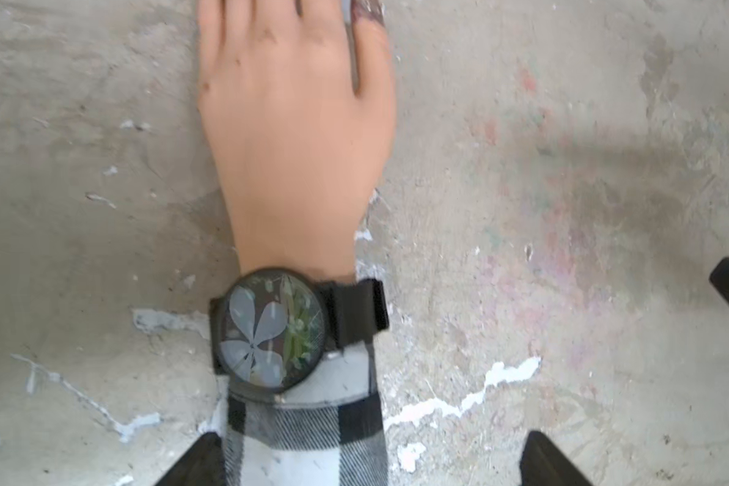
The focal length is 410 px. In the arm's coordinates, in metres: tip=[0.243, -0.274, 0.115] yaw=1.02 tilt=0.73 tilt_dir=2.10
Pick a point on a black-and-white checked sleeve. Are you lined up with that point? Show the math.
Black-and-white checked sleeve: pixel (310, 472)
Going straight down, the gripper lands at: (315, 400)
Offset right in the picture ≈ -0.001 m
Offset up in the picture ≈ -0.024 m
Picture right, in the arm's axes = (cos(yaw), sin(yaw)) = (cos(1.02), sin(1.02)) = (0.523, 0.852)
Picture up, in the arm's axes = (-sin(yaw), cos(yaw)) = (-0.852, 0.523)
Move = offset right × picture right + offset up × picture up = -0.001 × (0.523, 0.852) + (-0.024) × (-0.852, 0.523) = (0.020, -0.013) m
Goal = tip + move = (0.243, -0.274) + (0.020, -0.013) = (0.263, -0.287) m
Length of the move = √(0.020² + (-0.013)²) = 0.024 m
Lined up (within 0.02 m)? 0.024 ≥ 0.02, so no
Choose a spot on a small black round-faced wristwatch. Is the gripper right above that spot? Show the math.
Small black round-faced wristwatch: pixel (271, 336)
Going straight down, the gripper lands at: (315, 400)
Offset right in the picture ≈ -0.017 m
Offset up in the picture ≈ 0.021 m
Picture right, in the arm's axes = (cos(yaw), sin(yaw)) = (cos(1.02), sin(1.02)) = (0.523, 0.852)
Picture up, in the arm's axes = (-sin(yaw), cos(yaw)) = (-0.852, 0.523)
Move = offset right × picture right + offset up × picture up = -0.017 × (0.523, 0.852) + 0.021 × (-0.852, 0.523) = (-0.027, -0.004) m
Goal = tip + move = (0.243, -0.274) + (-0.027, -0.004) = (0.216, -0.278) m
Length of the move = √((-0.027)² + (-0.004)²) = 0.027 m
Lined up (within 0.02 m)? 0.027 ≥ 0.02, so no
